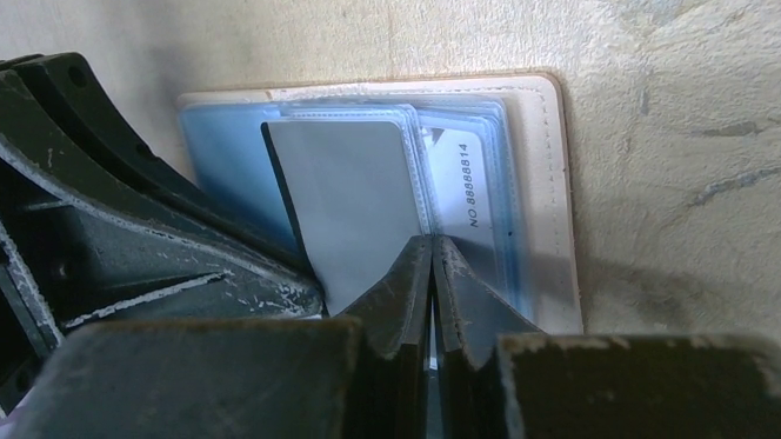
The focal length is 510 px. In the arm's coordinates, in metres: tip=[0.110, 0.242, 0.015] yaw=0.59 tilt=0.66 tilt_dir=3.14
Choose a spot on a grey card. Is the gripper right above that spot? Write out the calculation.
Grey card: pixel (342, 157)
Where the gripper would land: (456, 233)
Error right in the picture ≈ -0.035 m
Error up in the picture ≈ 0.021 m
Picture right, in the arm's axes = (cos(yaw), sin(yaw)) = (cos(0.59), sin(0.59)) = (0.831, 0.556)
Picture up, in the arm's axes = (-sin(yaw), cos(yaw)) = (-0.556, 0.831)
Move = error right × picture right + error up × picture up = -0.035 × (0.831, 0.556) + 0.021 × (-0.556, 0.831) = (-0.041, -0.002) m
Goal = tip + move = (0.110, 0.242) + (-0.041, -0.002) = (0.069, 0.240) m
Length of the move = √((-0.041)² + (-0.002)²) = 0.041 m
Lined up (within 0.02 m)? 0.041 ≥ 0.02, so no
